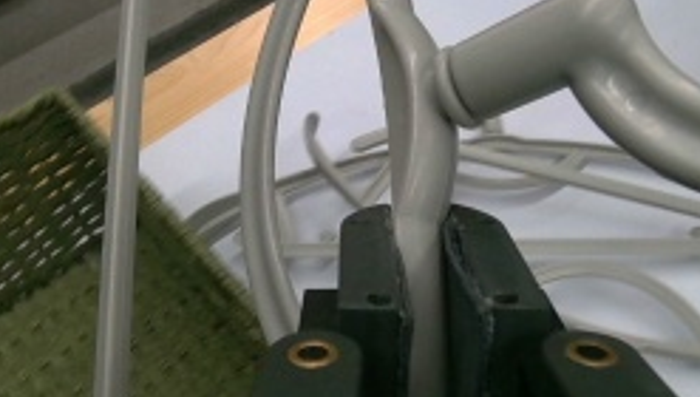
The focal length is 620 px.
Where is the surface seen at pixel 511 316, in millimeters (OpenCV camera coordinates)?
(20, 15, 75)

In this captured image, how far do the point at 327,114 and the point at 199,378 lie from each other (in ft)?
0.733

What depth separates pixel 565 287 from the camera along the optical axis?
0.370m

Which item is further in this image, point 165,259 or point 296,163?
point 296,163

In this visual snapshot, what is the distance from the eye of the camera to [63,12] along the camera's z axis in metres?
1.651

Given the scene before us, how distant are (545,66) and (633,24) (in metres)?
0.012

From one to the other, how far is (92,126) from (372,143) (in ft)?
0.655

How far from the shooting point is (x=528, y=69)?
89mm

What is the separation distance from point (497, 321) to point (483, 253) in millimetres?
15

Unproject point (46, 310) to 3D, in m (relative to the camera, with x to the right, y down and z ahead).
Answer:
(-0.186, 0.069, 0.375)

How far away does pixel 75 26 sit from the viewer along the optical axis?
160.7 cm

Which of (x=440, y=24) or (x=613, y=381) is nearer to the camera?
(x=613, y=381)

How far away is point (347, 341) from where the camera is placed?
0.074 m

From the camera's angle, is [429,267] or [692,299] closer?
[429,267]

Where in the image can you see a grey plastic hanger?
(406, 94)

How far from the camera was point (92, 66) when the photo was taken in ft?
4.930

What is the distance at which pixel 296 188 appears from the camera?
42.2 cm

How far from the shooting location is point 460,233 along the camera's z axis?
9.6 cm
